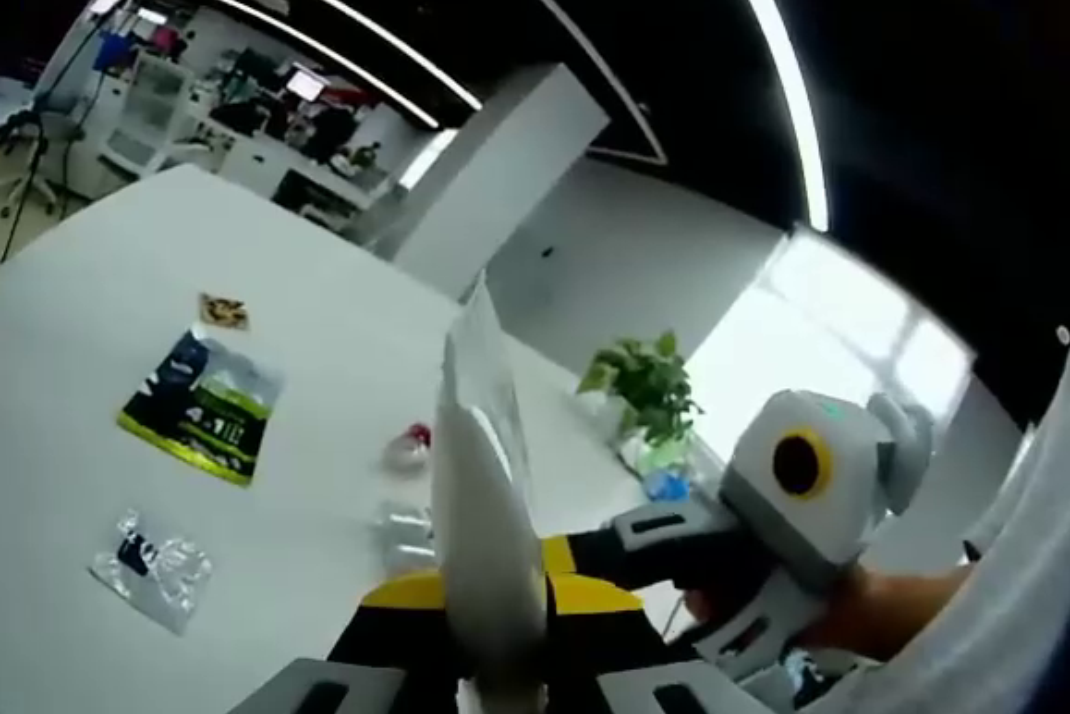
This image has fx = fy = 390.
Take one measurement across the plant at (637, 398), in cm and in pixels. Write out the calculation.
True size: about 35.5 cm
Endpoints: (620, 339), (650, 444)
Apparent size = sqrt((650 - 620)^2 + (444 - 339)^2) = 109 px
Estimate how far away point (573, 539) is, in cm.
15.3
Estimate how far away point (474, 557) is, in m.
0.076
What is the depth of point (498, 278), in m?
3.589
